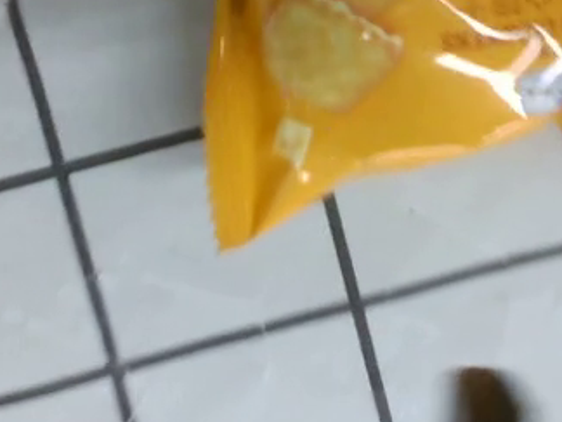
The point at (479, 25) lies at roughly 18 cm from the camera.
From the lens, the orange snack @ (415, 30) is about 18 cm away.
Along the camera's viewing axis, the point at (184, 94) is 20 cm out.
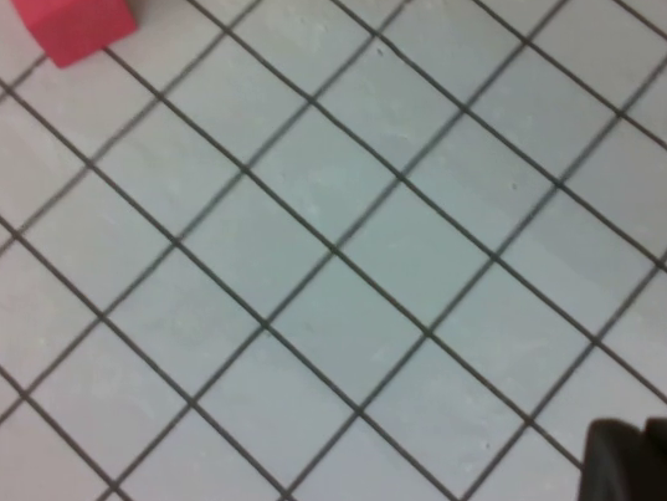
The red block @ (62, 8) lies at roughly 28 cm from the camera.
From the lens, the point at (648, 400) is about 28 cm away.
Along the camera's viewing axis, the point at (262, 322) is 29 cm out.
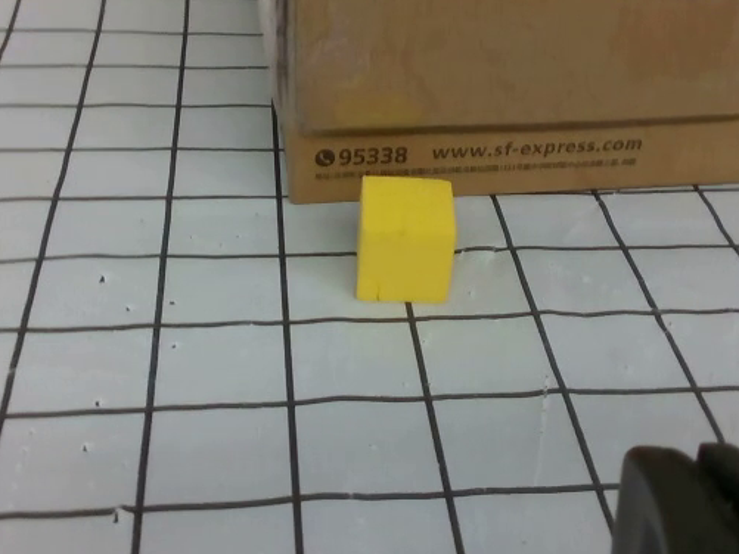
The point at (497, 242) lies at roughly 39 cm from the camera.
From the lens, the yellow cube @ (404, 236) is about 34 cm away.
Along the camera's viewing axis, the point at (670, 283) is 37 cm out.
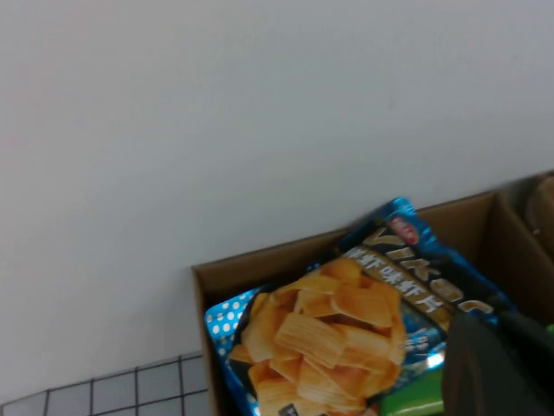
The chip bag @ (348, 327) lies at roughly 44 cm from the camera.
From the lens, the green bag @ (407, 403) is about 42 cm away.
Along the camera's viewing axis, the point at (312, 334) is 44 cm out.
